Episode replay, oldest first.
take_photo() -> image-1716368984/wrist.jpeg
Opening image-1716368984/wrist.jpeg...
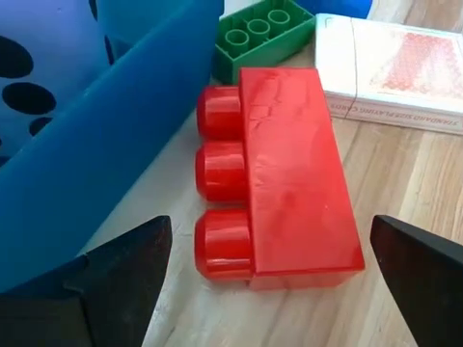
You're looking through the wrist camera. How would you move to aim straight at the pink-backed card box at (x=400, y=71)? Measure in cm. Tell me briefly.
Needs 7.3 centimetres right and 5.1 centimetres up to point at the pink-backed card box at (x=400, y=71).

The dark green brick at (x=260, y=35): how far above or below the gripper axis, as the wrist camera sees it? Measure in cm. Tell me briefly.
Estimate: 7.0 centimetres up.

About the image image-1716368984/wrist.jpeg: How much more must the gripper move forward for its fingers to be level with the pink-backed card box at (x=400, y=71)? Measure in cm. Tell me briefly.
Approx. 8.4 centimetres.

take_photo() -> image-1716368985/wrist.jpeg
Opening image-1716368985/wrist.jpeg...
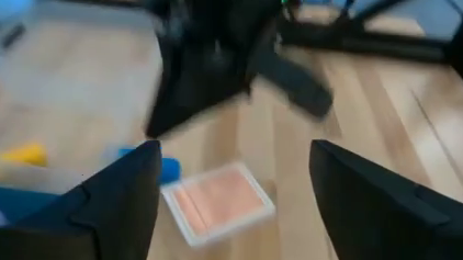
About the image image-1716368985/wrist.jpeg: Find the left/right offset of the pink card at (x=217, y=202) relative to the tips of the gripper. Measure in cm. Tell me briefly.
Estimate: 0.2 centimetres left.

